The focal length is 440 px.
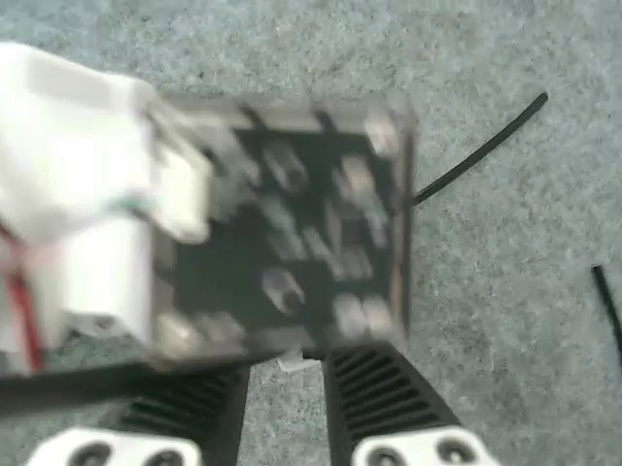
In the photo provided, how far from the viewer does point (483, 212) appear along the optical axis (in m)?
0.243

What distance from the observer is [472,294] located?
0.240 meters

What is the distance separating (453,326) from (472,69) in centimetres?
14.3

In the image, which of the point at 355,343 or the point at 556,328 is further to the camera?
the point at 556,328

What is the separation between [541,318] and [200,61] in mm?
230

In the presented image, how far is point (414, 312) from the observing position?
236 millimetres

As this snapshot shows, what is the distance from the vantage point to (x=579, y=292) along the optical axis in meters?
0.247

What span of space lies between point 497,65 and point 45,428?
0.990ft

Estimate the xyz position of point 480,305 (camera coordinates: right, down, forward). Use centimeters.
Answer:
(8.7, 3.9, 24.0)

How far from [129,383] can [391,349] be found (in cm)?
5.7

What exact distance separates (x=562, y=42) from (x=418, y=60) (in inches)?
3.46

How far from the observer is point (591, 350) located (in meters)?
0.247

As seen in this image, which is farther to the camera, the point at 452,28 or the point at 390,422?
the point at 452,28

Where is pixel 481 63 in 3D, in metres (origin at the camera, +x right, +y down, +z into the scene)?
(0.090, -0.095, 0.247)

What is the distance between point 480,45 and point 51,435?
30.2cm

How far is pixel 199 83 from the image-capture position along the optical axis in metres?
0.227

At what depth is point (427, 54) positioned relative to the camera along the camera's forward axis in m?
0.243

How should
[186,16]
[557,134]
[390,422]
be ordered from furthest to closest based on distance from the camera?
[557,134] > [186,16] > [390,422]

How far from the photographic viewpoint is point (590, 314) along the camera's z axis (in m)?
0.248

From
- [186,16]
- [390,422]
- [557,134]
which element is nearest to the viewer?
[390,422]

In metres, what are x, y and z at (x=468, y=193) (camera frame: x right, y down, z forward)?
(0.082, -0.022, 0.242)

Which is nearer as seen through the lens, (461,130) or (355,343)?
(355,343)

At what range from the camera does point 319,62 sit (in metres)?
0.235
